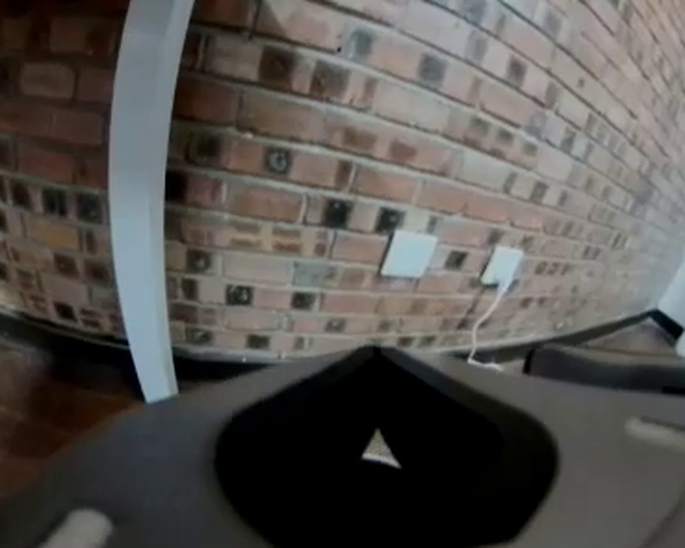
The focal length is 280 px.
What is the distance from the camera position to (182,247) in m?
0.389

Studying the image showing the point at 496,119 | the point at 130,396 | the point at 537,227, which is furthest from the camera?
the point at 537,227

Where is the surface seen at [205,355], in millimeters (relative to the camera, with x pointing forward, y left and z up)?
(521, 263, -164)

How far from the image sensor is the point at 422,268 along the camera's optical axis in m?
0.499

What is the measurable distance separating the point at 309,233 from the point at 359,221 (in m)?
0.079

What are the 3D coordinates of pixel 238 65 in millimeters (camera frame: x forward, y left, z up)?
(263, 130, 241)

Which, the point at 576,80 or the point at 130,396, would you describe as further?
the point at 130,396

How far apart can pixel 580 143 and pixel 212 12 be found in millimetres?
685

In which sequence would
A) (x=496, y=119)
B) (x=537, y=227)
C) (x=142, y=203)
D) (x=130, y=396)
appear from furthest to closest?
(x=537, y=227) → (x=130, y=396) → (x=496, y=119) → (x=142, y=203)

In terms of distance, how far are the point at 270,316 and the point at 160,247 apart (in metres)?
0.225

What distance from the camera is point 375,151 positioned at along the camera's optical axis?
360 millimetres

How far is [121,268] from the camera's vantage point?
0.968 feet

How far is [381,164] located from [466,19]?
25.0cm

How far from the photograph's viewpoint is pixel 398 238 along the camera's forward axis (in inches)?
17.81

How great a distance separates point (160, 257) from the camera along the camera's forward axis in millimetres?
334

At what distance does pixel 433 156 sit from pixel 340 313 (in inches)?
12.51

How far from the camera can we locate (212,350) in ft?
1.696

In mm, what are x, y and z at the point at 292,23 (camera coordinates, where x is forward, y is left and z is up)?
(243, 65, 290)

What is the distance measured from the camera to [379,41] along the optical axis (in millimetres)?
272

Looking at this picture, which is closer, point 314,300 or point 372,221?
point 372,221

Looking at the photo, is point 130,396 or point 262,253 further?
point 130,396

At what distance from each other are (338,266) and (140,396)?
455mm

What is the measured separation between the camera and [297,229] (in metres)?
0.409
